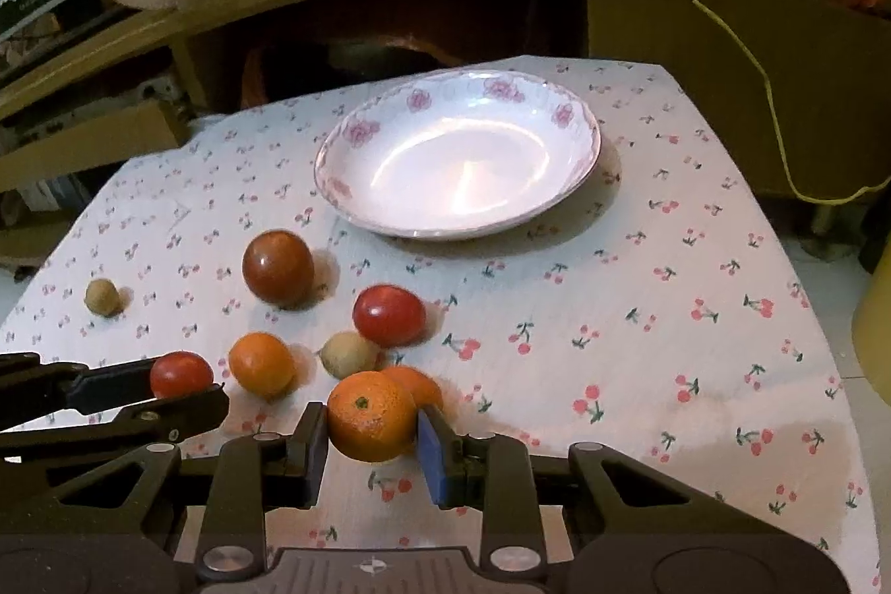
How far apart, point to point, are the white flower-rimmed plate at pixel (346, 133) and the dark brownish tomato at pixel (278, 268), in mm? Estimated: 131 millimetres.
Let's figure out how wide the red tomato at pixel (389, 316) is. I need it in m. 0.036 metres wide.
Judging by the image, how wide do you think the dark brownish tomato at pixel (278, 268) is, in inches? 1.6 inches or so.
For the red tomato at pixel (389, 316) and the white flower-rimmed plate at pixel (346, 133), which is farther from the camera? I think the white flower-rimmed plate.
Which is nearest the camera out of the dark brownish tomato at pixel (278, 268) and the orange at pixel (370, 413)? The orange is nearer.
